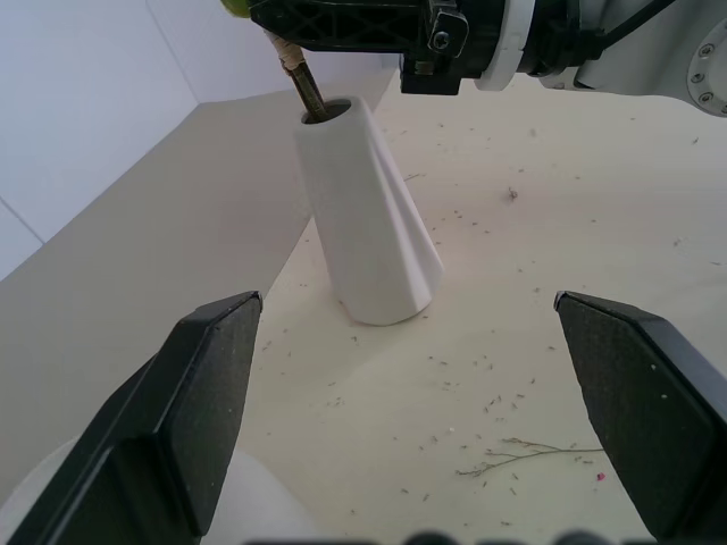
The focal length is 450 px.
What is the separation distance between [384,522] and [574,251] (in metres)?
0.218

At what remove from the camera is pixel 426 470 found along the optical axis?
23.5cm

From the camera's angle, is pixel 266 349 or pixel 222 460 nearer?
pixel 222 460

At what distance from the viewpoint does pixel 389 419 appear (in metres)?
0.263

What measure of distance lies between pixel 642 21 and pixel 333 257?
19.8 cm

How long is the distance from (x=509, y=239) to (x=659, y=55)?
16.2cm

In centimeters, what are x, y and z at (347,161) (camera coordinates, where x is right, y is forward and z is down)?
(-0.9, 24.9, -6.4)

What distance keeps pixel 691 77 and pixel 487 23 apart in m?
0.102

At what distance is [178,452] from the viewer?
0.062 meters

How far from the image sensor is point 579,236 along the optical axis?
323mm

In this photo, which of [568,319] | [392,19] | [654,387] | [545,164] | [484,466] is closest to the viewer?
[654,387]

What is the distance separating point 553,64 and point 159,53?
0.800 meters

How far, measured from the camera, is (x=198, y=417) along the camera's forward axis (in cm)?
6.8

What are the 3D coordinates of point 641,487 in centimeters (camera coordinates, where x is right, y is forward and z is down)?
(4.6, 7.3, 3.5)

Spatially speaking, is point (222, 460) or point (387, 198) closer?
point (222, 460)

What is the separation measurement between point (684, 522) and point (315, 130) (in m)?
0.220

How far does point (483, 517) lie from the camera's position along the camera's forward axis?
212 mm

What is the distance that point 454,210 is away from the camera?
388 mm

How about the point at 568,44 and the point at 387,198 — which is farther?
the point at 387,198

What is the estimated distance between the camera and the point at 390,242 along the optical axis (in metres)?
0.280

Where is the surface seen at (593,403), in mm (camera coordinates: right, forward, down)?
(46, 89, 25)

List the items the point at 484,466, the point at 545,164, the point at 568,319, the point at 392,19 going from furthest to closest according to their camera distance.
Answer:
the point at 545,164
the point at 484,466
the point at 392,19
the point at 568,319

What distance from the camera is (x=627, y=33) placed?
0.187 meters
